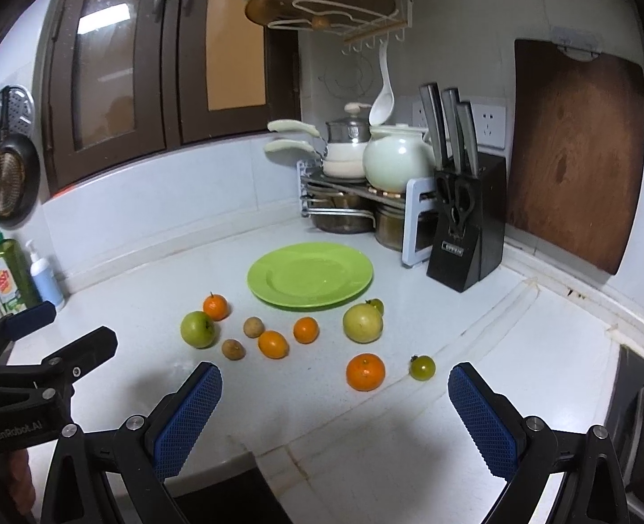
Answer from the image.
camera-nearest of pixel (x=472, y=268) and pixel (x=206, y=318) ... pixel (x=206, y=318)
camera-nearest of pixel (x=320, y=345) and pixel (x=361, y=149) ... pixel (x=320, y=345)
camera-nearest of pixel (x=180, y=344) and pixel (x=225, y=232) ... pixel (x=180, y=344)
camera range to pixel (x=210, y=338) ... 336 mm
